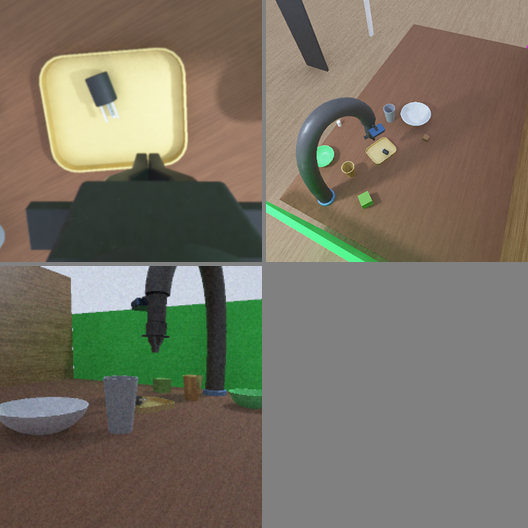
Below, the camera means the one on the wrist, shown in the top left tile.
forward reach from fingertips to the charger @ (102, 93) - 13.2 cm.
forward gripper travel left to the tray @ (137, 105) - 16.0 cm.
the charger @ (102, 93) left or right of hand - Left.
